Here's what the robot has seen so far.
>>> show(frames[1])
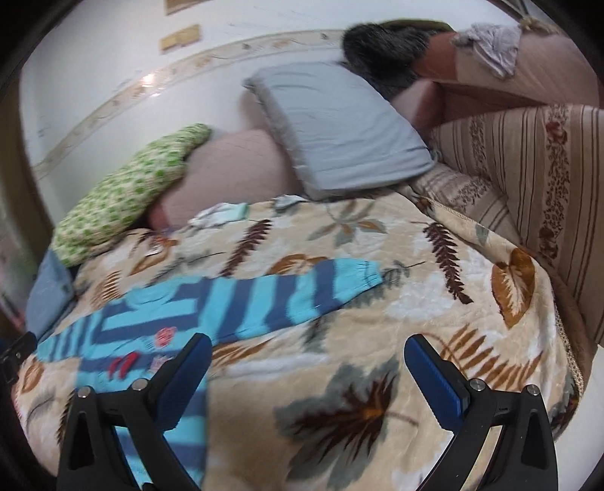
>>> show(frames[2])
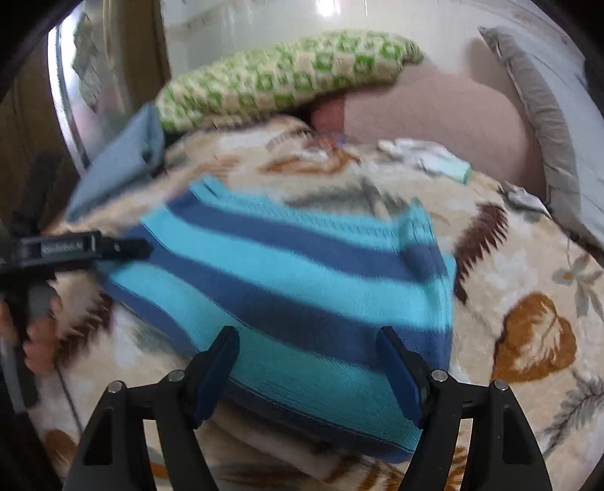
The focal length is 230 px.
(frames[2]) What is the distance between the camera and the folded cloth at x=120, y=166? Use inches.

12.7

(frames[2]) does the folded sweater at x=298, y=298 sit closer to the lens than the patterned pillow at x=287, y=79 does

yes

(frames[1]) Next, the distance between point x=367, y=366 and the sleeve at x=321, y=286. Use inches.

5.6

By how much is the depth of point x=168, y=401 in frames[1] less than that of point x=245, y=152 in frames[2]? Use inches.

13.1

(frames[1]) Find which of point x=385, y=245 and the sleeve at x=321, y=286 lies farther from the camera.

point x=385, y=245

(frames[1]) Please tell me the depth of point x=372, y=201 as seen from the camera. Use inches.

20.3

